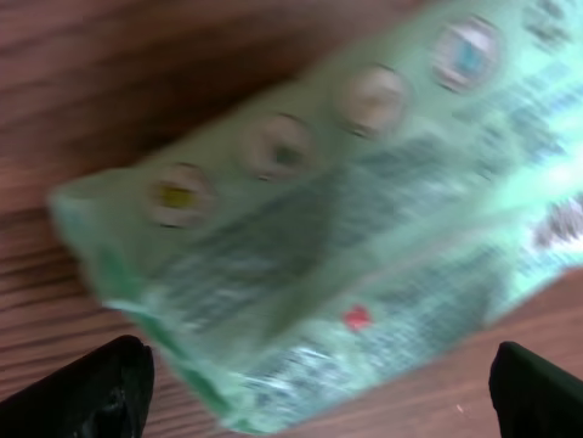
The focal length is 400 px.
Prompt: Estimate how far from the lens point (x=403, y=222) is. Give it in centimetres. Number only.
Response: 7.5

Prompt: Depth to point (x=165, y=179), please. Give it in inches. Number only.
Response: 2.9

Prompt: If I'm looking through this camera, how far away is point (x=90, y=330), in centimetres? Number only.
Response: 11.0

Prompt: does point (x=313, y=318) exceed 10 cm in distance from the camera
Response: no

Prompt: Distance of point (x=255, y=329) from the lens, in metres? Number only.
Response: 0.079

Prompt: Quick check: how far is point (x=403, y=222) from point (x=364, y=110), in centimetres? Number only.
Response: 2.2

